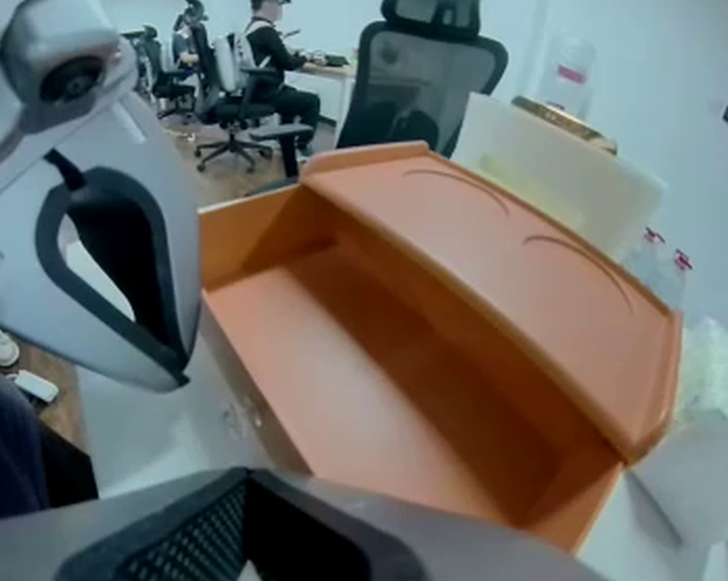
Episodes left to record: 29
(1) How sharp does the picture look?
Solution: The picture is somewhat soft and blurry, with little fine detail.
(2) Is it the case that the surface at [475, 498] is closer to the camera than the point located at [406, 381]? Answer yes or no.
Solution: yes
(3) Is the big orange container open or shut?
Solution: Open
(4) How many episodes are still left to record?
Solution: 29 episodes
(5) What distance is the surface at [400, 168] from the camera at?
Solution: 25.6 centimetres
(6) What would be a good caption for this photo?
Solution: A robot gripper hovers near an empty orange container on a table in an office.
